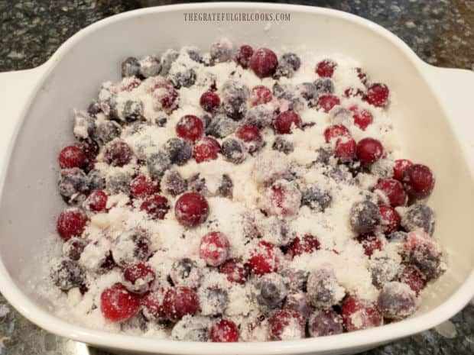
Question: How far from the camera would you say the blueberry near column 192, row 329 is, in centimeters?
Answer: The scene depth at the blueberry near column 192, row 329 is 25.8 centimeters.

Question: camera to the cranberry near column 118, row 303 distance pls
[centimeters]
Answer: Measured from the camera, the cranberry near column 118, row 303 is 26.6 centimeters away.

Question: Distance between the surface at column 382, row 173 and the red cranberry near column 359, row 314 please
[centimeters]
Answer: A straight line from the surface at column 382, row 173 to the red cranberry near column 359, row 314 would be 8.1 centimeters long.

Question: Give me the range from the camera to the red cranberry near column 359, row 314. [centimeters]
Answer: The camera sees the red cranberry near column 359, row 314 at a depth of 26.2 centimeters.

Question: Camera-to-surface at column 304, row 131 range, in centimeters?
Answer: From where the picture was taken, the surface at column 304, row 131 is about 33.3 centimeters away.

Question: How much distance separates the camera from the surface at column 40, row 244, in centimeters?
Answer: The range from the camera to the surface at column 40, row 244 is 28.8 centimeters.

